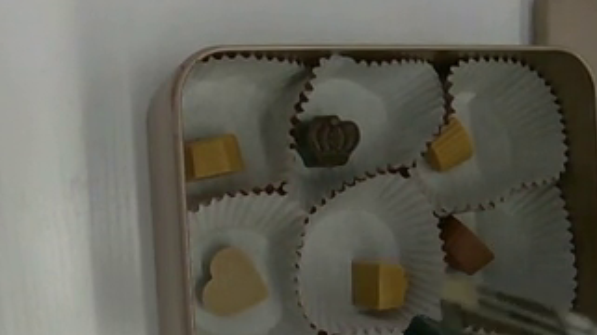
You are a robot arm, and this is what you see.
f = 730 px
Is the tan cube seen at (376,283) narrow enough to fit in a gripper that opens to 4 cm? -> yes
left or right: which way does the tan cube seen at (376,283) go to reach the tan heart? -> left
